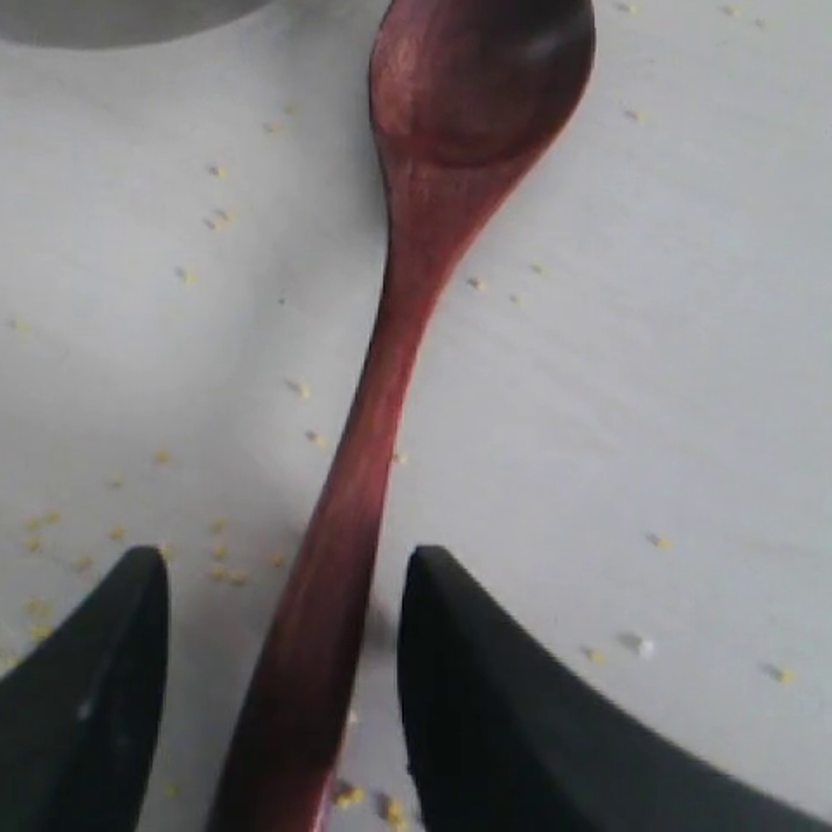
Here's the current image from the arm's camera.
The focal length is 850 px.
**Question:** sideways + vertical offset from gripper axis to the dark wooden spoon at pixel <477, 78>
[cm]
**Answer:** The gripper should go 3.6 centimetres to the right and 6.8 centimetres up.

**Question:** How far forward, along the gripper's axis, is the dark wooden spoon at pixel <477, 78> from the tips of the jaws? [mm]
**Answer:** Estimated 67 millimetres.

